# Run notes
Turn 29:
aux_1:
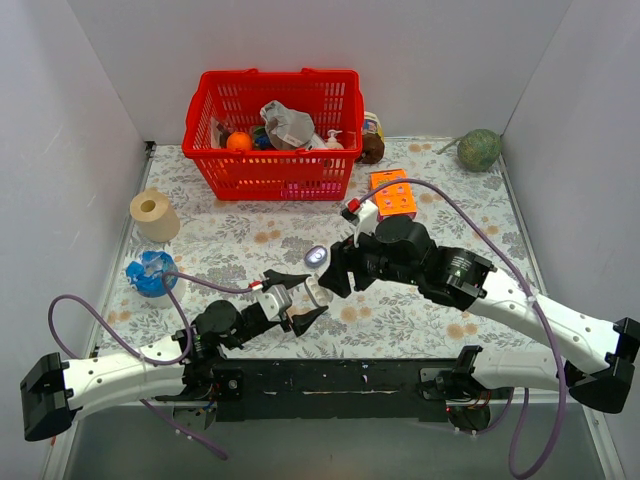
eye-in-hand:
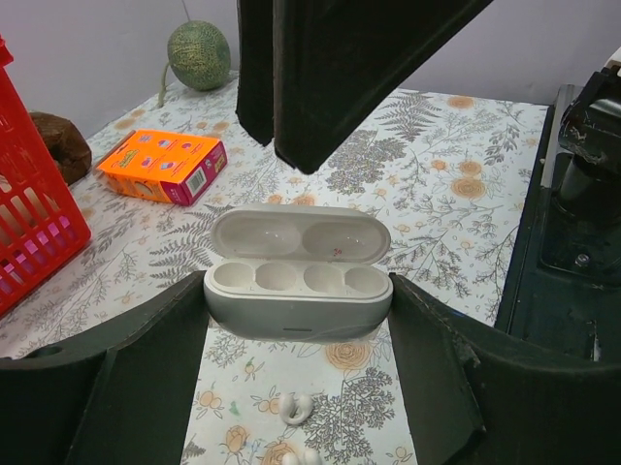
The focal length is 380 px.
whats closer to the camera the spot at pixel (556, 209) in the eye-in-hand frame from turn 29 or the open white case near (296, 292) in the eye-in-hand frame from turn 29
the open white case near (296, 292) in the eye-in-hand frame from turn 29
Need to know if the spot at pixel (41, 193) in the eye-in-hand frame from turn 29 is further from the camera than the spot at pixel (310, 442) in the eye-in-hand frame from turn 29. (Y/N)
Y
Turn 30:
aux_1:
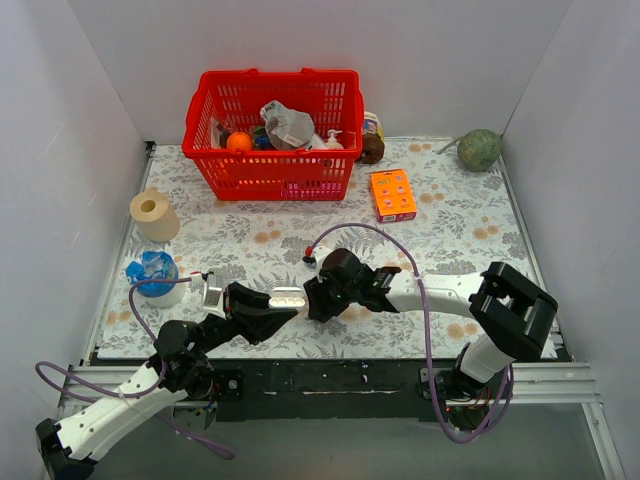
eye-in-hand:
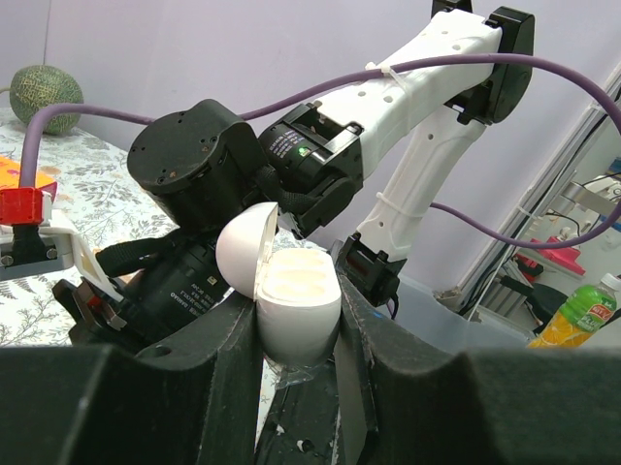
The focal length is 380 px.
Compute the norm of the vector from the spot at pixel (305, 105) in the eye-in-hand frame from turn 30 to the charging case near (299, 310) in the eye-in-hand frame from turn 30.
approximately 9.6 inches
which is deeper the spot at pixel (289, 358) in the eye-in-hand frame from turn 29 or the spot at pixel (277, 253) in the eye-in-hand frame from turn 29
the spot at pixel (289, 358) in the eye-in-hand frame from turn 29
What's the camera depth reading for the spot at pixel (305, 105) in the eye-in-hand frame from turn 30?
approximately 12.0 inches
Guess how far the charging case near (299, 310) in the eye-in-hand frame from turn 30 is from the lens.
approximately 3.8 inches
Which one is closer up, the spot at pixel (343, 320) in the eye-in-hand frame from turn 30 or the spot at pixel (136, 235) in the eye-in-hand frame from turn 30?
the spot at pixel (343, 320) in the eye-in-hand frame from turn 30
